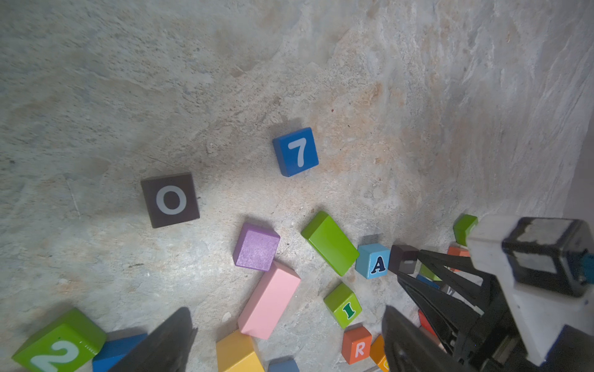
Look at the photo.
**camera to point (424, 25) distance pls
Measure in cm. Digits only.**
20.2

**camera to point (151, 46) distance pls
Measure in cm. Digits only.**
12.6

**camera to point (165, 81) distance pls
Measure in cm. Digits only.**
13.2

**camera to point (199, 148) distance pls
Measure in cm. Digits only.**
14.7

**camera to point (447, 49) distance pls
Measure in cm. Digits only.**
21.9

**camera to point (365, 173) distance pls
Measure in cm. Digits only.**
21.0

